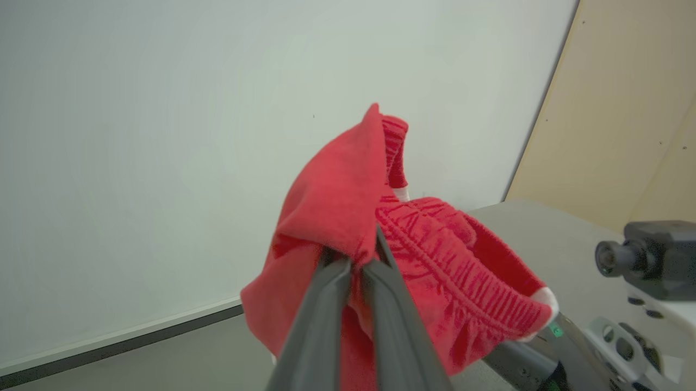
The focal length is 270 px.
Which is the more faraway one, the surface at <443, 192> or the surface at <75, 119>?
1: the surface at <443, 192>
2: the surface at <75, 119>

1

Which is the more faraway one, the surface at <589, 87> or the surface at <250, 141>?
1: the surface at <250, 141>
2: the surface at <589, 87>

2

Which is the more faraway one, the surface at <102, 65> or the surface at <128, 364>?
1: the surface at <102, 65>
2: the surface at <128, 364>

2

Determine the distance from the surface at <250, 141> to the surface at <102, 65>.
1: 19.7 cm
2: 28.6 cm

2

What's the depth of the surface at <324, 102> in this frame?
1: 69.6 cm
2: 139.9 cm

1

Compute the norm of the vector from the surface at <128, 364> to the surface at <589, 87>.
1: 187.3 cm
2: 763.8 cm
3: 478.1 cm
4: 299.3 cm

1

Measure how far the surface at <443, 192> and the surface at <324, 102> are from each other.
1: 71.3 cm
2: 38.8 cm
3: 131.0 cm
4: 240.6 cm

1

